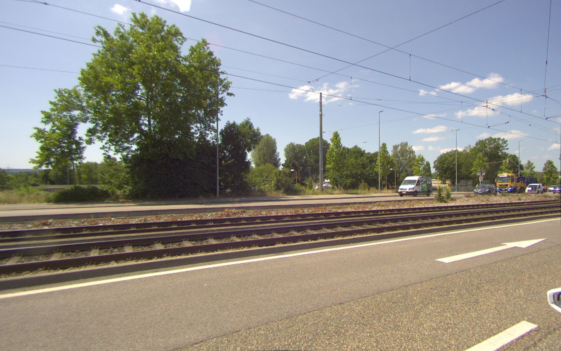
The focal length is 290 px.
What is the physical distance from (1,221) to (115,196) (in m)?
14.4

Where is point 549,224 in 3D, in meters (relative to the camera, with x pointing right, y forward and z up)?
(9.21, 9.94, -1.55)

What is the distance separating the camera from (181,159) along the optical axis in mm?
24985

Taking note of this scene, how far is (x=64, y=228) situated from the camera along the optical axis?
8772 millimetres

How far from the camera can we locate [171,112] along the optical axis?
79.0ft

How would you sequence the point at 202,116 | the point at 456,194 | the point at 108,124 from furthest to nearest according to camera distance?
1. the point at 202,116
2. the point at 456,194
3. the point at 108,124

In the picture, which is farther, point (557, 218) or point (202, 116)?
point (202, 116)

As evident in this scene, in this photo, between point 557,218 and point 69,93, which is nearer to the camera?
point 557,218

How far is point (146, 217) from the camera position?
36.0ft

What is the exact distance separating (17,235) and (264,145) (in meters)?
24.9

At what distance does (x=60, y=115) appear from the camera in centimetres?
2111

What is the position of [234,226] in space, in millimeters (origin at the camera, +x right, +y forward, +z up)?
(-1516, 9071, -1493)

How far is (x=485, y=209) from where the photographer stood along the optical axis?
51.9 ft

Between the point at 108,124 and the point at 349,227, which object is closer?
the point at 349,227

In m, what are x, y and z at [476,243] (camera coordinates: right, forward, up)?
(4.66, 6.90, -1.52)

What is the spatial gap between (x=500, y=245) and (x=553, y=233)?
3232mm

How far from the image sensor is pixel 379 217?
456 inches

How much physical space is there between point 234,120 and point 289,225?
21766mm

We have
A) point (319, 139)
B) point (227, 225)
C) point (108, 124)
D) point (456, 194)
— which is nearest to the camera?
point (227, 225)

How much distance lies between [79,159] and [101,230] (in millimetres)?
18186

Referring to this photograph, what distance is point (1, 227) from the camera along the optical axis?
8.70m

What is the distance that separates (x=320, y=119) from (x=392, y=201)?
1919cm

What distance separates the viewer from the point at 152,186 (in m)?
23.9
